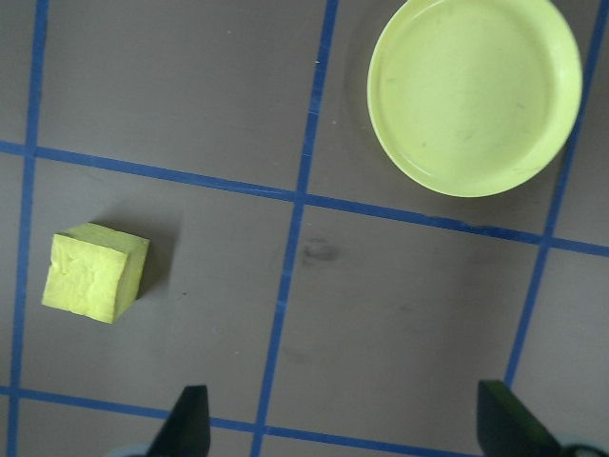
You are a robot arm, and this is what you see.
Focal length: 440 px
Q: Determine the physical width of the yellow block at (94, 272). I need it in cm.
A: 7.9 centimeters
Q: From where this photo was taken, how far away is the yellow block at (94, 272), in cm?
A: 35.4 centimeters
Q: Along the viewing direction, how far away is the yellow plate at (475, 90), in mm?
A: 388 millimeters
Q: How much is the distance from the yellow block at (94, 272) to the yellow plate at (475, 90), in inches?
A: 14.1 inches
